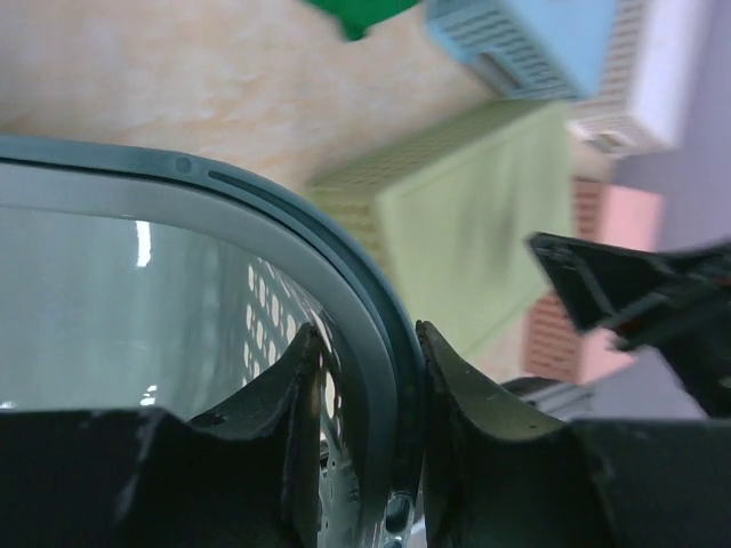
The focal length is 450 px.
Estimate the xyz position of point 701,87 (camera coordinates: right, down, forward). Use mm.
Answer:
(513, -291, 685)

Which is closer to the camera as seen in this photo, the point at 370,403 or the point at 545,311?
the point at 370,403

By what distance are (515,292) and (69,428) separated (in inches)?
17.54

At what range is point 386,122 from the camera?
0.411 m

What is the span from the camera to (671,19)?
0.586 meters

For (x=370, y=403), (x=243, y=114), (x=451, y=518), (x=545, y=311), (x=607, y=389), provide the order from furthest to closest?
(x=607, y=389)
(x=545, y=311)
(x=243, y=114)
(x=370, y=403)
(x=451, y=518)

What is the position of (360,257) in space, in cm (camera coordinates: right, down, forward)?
(-0.3, -0.4, 10.2)

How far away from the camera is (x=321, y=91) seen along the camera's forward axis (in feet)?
1.188

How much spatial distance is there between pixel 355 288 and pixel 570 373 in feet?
1.901

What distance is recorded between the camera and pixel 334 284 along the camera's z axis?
9.9 centimetres

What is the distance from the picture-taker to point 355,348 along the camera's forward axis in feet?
0.344

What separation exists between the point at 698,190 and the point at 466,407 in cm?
80.2

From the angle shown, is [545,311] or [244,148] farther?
[545,311]

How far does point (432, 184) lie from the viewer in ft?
1.132

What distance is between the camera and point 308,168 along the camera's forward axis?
0.367m

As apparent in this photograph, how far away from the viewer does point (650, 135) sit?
0.627m

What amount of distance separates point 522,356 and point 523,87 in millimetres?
363

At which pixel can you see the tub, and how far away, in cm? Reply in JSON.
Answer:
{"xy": [286, 217], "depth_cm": 9.4}
